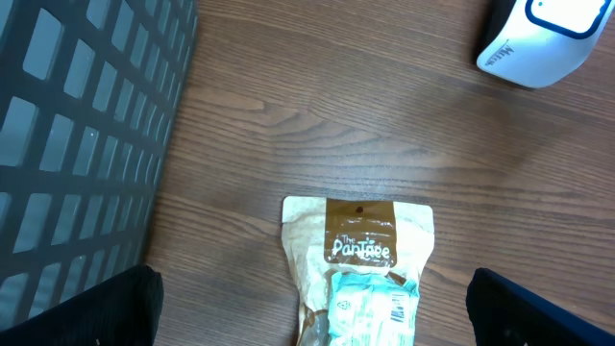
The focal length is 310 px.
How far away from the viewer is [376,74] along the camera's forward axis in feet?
1.161

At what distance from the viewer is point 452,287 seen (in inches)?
13.11

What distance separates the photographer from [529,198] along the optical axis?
34.8cm

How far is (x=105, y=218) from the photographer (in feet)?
0.664

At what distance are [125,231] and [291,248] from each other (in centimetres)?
14.4

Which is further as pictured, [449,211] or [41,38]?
[449,211]

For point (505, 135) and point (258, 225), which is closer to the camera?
point (258, 225)

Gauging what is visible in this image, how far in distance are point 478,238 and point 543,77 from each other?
0.619 feet

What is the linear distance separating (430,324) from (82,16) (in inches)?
14.84

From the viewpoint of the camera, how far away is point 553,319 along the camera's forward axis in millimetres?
63

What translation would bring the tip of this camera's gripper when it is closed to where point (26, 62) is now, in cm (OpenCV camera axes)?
(-10.5, -7.6, 2.1)

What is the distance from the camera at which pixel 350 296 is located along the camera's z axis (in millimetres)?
273

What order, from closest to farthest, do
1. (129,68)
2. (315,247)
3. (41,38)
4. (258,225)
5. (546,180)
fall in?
(41,38) → (129,68) → (315,247) → (258,225) → (546,180)

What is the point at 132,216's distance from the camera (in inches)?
9.63

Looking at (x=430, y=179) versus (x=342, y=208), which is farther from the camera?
(x=430, y=179)

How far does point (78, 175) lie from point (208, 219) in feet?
0.559

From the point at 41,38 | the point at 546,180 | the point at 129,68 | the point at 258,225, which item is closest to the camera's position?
the point at 41,38

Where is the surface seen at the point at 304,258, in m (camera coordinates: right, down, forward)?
(-0.004, 0.080, 0.296)

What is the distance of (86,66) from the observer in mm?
151

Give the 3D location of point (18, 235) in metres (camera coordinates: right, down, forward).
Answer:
(-0.123, 0.026, 0.131)

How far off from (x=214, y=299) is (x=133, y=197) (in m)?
0.141

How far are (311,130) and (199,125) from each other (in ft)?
0.399

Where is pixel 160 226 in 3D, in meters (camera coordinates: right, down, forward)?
(-0.153, 0.054, 0.323)

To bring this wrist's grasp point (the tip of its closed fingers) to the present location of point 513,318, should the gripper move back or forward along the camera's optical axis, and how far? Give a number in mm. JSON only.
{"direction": "back", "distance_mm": 22}

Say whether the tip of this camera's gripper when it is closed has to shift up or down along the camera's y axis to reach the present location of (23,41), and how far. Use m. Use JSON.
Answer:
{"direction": "up", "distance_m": 0.082}

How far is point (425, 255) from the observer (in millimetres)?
310

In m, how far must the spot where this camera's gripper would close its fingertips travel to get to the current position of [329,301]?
0.202
